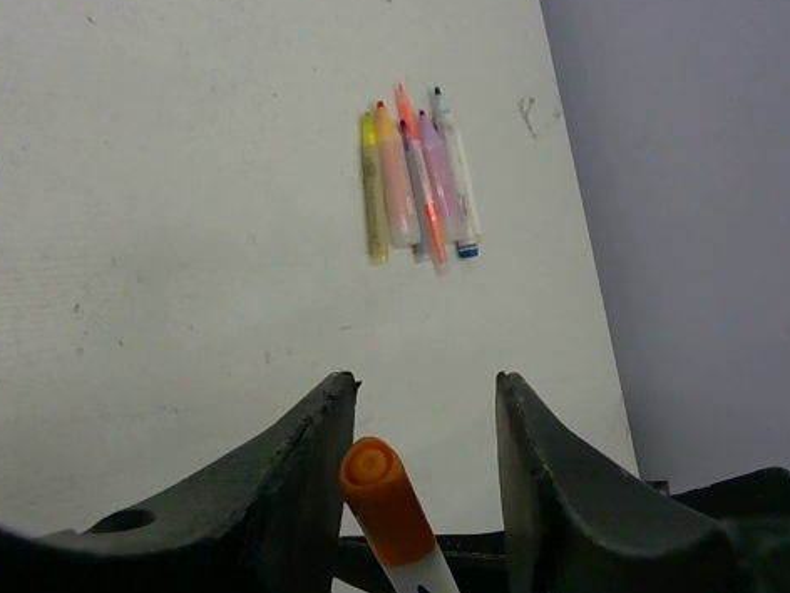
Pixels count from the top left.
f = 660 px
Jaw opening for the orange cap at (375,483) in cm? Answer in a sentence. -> It's about 1.2 centimetres across.
